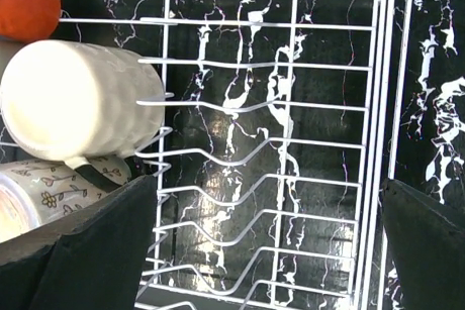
<question>Which side of the image, left or right, is nearer to the orange cup?
A) left
B) right</question>
<answer>A)</answer>
<question>Would the test x < width / 2 evaluate to true for the cream mug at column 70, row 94?
A) yes
B) no</question>
<answer>A)</answer>
